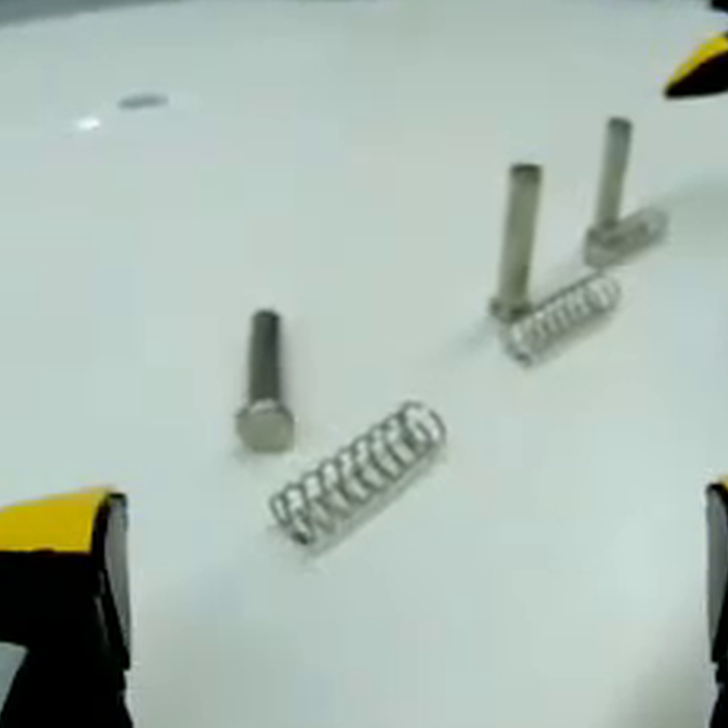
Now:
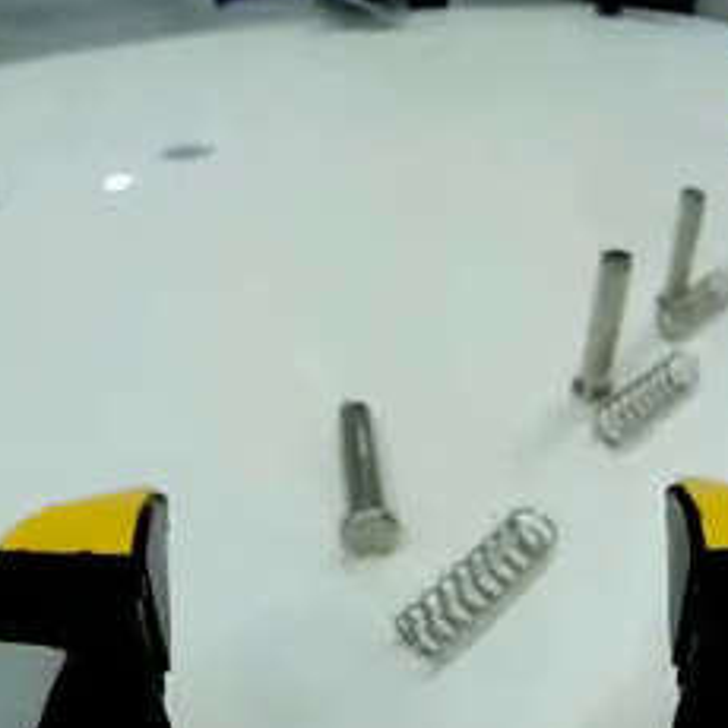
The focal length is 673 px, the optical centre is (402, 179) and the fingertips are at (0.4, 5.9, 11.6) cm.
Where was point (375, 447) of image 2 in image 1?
[282, 352]
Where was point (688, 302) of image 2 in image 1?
[617, 234]
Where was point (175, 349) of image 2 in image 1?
[109, 272]
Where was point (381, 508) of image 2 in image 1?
[278, 402]
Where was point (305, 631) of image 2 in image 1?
[190, 524]
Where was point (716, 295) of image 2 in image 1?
[647, 229]
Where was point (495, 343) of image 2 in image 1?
[416, 266]
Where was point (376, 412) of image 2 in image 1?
[288, 320]
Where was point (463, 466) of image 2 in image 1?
[368, 372]
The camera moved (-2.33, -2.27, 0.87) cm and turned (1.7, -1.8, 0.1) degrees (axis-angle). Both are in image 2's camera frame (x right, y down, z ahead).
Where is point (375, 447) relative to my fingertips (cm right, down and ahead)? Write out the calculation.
Match in image 1: (282, 352)
Lens distortion: too large to triangulate
Depth by eye ≈ 19.5 cm
Right of the camera ≈ -0.9 cm
Down from the camera ≈ 8.2 cm
From the fingertips = (right, down, depth) − fingertips = (-0.9, 8.2, 19.5) − (0.4, 5.9, 11.6) = (-1.3, 2.3, 7.9) cm
Between the fingers? no
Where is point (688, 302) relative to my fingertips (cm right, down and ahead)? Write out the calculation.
Match in image 1: (617, 234)
Lens distortion: too large to triangulate
Depth by eye ≈ 27.9 cm
Right of the camera ≈ 12.8 cm
Down from the camera ≈ 5.5 cm
From the fingertips = (right, down, depth) − fingertips = (12.8, 5.5, 27.9) − (0.4, 5.9, 11.6) = (12.4, -0.4, 16.3) cm
Between the fingers? no
